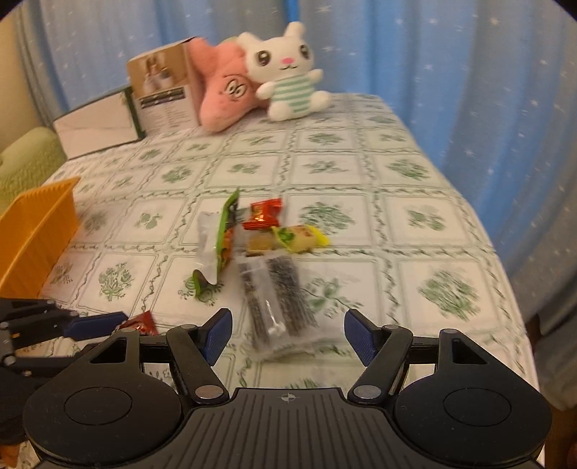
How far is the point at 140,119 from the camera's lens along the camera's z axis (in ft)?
1.531

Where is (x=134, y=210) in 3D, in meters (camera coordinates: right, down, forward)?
(-0.196, -0.051, 0.306)

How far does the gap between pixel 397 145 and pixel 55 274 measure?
19.33 inches

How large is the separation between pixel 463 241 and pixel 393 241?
7.4 centimetres

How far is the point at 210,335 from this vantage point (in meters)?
0.098

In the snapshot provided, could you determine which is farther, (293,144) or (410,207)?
(293,144)

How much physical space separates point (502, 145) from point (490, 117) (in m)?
0.085

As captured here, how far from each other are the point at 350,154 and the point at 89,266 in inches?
13.84

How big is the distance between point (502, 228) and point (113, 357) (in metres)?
1.060

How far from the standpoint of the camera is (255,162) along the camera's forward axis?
0.341m

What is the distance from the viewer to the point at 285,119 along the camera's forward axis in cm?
41.8

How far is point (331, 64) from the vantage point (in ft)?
1.701

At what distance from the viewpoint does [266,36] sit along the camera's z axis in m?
0.487

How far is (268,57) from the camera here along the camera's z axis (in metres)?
0.361

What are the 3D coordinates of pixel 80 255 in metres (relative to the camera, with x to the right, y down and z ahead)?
(-0.253, 0.007, 0.262)

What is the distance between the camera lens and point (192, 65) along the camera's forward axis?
403mm

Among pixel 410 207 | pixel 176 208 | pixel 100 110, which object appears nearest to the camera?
pixel 410 207

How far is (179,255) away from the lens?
24.3 cm

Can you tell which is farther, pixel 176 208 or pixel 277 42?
pixel 277 42

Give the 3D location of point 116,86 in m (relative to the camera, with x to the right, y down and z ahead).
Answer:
(-0.667, -0.639, 0.757)

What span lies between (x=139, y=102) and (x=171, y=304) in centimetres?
47.1

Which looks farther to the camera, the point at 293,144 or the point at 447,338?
the point at 293,144

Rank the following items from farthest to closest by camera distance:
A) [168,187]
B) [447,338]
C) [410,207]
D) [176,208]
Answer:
[168,187] → [176,208] → [410,207] → [447,338]
